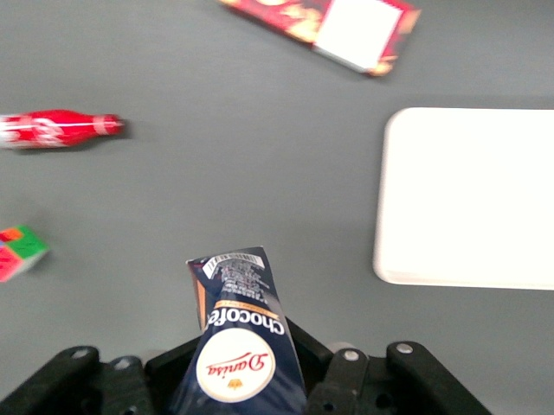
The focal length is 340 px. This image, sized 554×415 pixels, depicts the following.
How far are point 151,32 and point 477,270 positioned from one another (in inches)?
19.38

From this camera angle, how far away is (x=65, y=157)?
41.7cm

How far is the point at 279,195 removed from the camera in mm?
418

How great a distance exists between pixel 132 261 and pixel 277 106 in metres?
0.288

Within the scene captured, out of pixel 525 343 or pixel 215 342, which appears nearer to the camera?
pixel 215 342

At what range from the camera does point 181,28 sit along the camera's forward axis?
35.4 cm

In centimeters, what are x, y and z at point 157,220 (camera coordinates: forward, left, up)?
(44.0, 15.9, -1.2)

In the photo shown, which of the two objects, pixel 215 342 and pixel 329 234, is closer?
pixel 215 342

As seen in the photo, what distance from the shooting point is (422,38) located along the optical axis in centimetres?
34.4

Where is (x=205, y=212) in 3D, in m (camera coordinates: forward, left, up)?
(0.430, 0.095, 0.000)

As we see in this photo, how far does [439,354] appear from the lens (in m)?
0.486

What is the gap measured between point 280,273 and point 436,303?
22.3 cm

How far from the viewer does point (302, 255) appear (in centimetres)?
44.6

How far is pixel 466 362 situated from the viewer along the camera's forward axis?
1.612ft

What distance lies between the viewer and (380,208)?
1.385ft

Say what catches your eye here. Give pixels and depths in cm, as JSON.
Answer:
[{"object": "cookie box", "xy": [239, 345], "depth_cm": 9.2}, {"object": "tray", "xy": [477, 200], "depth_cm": 41.5}]

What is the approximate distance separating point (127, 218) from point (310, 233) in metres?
0.241

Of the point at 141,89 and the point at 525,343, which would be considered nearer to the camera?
the point at 141,89
